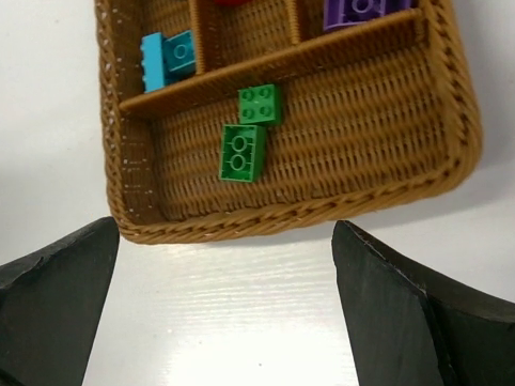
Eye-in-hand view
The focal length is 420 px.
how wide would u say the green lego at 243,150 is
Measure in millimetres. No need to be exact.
38mm.

